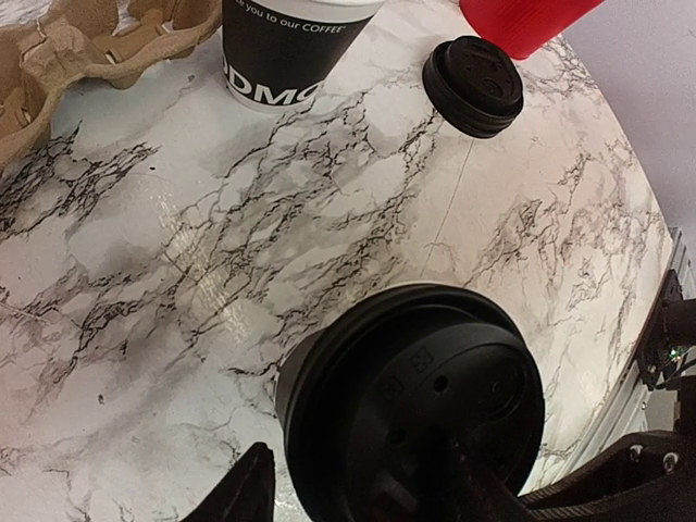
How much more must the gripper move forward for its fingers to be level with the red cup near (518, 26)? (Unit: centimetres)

About 31 centimetres.

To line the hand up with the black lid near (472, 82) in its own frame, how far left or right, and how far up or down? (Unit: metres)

To center the black lid near (472, 82) on the tool axis, the gripper moves 0.09 metres right and 0.11 metres up.

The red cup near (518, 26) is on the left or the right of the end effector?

Hmm, right.

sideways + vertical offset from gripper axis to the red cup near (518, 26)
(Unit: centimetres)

Aligning the claw with the red cup near (518, 26) in the gripper's own frame takes 16 centimetres right and 19 centimetres up.

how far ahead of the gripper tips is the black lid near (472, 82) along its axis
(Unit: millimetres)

It's 219 millimetres.

